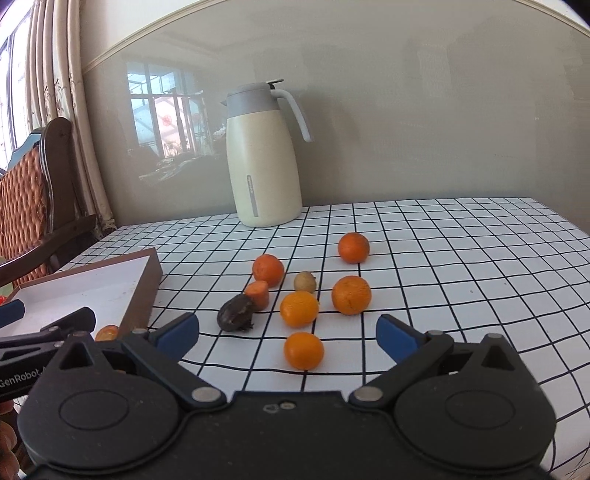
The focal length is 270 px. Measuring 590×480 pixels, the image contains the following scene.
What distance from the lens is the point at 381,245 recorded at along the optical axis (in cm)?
38.5

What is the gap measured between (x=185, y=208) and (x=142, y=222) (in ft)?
0.569

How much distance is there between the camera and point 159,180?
671 mm

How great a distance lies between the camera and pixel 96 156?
658 mm

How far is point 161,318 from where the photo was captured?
11.70 inches

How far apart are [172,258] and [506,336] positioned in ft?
1.598

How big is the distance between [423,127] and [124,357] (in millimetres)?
618

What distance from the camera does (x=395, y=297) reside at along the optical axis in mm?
274

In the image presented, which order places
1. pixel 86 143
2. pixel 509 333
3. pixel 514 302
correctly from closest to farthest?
pixel 509 333, pixel 514 302, pixel 86 143

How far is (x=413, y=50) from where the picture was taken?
1.388 ft

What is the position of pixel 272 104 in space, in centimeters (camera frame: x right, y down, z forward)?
(-2.9, -26.1, 44.3)

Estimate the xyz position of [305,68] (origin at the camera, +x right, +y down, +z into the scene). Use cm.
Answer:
(3.7, -38.7, 49.2)

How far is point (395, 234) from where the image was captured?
0.406 meters

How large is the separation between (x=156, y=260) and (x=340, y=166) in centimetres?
41.3

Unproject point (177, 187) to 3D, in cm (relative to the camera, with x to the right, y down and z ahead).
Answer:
(-29.3, -16.7, 67.0)

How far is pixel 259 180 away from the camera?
0.475 m

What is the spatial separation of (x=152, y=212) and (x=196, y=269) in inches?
16.72

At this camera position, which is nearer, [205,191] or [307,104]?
[307,104]

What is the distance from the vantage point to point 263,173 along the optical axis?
471 mm

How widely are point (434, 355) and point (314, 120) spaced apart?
0.560 meters

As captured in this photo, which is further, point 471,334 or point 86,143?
point 86,143

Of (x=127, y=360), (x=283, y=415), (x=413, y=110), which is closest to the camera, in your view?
(x=283, y=415)

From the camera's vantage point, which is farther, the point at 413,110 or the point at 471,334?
the point at 413,110
